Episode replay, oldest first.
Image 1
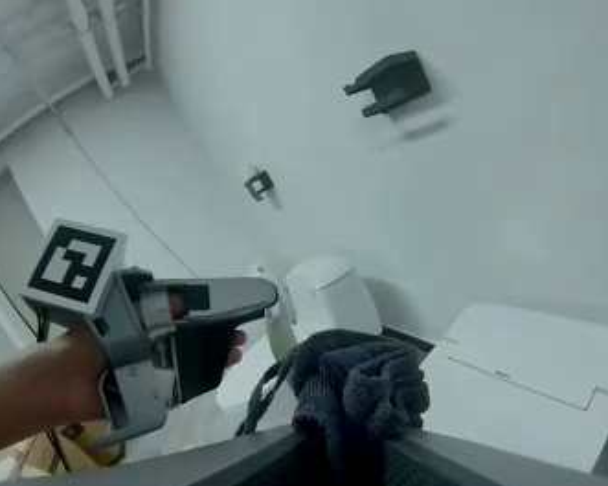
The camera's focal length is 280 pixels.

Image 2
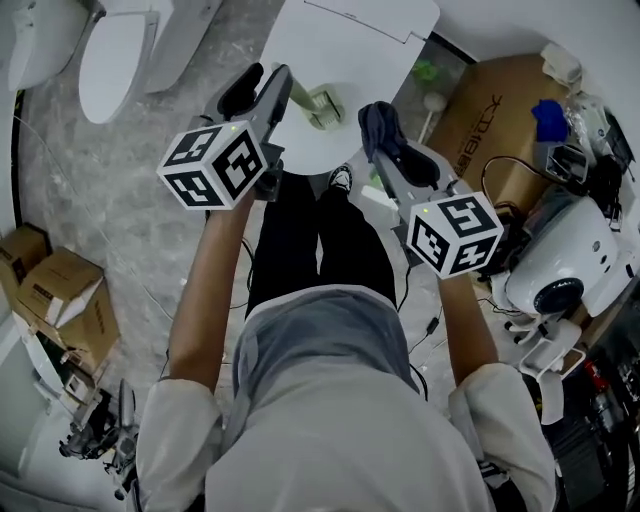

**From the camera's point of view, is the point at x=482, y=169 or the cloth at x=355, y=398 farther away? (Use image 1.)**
Probably the point at x=482, y=169.

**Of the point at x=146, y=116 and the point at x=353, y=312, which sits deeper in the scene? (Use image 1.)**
The point at x=146, y=116, by depth.

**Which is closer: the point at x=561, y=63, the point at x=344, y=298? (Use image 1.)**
That would be the point at x=561, y=63.

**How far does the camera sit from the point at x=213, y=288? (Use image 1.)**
The camera is 22.2 centimeters from the point at x=213, y=288.

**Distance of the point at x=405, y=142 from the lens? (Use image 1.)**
70.5 centimeters.

